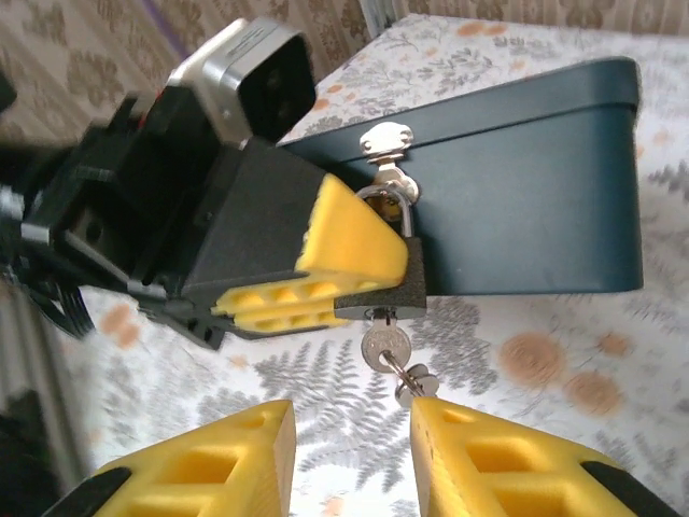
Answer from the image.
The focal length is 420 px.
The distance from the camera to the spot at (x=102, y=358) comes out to 17 inches.
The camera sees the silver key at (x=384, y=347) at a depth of 5 inches.
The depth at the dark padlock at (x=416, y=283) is 6 inches.
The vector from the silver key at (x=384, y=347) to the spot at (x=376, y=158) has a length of 3 inches.
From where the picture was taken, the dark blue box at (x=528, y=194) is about 6 inches away.
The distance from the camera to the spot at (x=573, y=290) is 5 inches.
